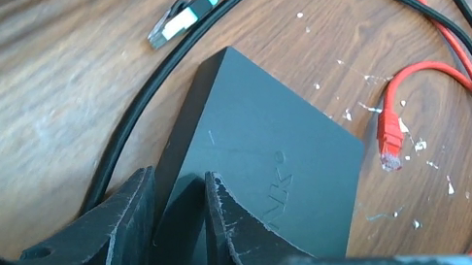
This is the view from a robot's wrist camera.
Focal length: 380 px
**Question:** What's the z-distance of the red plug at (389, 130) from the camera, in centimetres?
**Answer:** The camera is 24.5 cm from the red plug at (389, 130).

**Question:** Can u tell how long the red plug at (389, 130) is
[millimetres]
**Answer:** close to 40 mm

